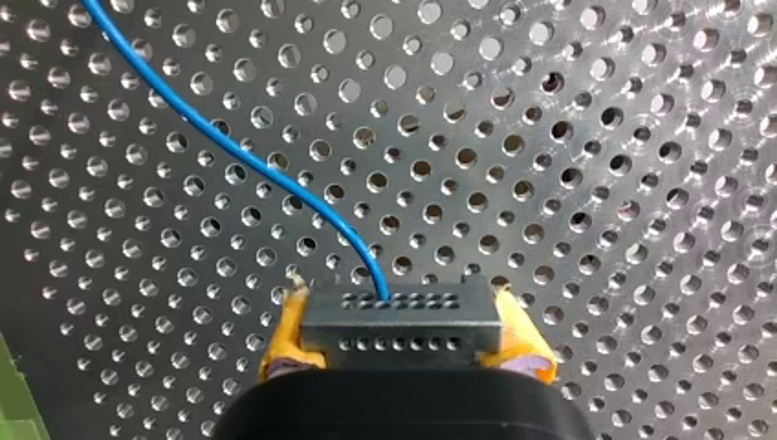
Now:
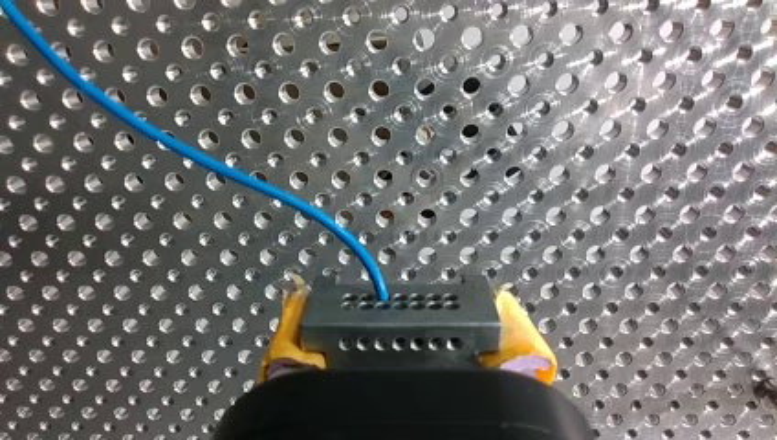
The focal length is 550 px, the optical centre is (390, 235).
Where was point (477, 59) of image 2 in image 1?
out of view
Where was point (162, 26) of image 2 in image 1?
[469, 84]
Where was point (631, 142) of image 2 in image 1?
out of view
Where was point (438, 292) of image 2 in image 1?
on the gripper
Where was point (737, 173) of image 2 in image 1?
out of view
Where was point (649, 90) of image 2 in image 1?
out of view
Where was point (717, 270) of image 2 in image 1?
out of view
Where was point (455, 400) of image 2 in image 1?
on the gripper
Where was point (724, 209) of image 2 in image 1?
out of view
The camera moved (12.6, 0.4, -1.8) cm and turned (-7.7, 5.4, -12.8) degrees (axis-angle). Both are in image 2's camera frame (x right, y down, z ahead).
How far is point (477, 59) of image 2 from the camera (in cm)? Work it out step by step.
Same point in image 1: out of view, so can't triangulate
Depth ~ 23.5 cm
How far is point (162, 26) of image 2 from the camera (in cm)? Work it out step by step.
Same point in image 1: (469, 84)
Lens distortion: small
Corrected for the turn = (469, 84) rotated by (7.7, -5.4, 12.8) degrees = (460, 21)
Shift in x = 460 - 162 = 298 px
Pixels from centre = 460 - 390 = 70 px
Depth = (focal length * move right - pixels from centre * move ahead) / shift = (550 * 12.6 - 70 * (-1.8)) / 298 = (6930 - (-126)) / 298 = 7056 / 298 = 23.7 cm
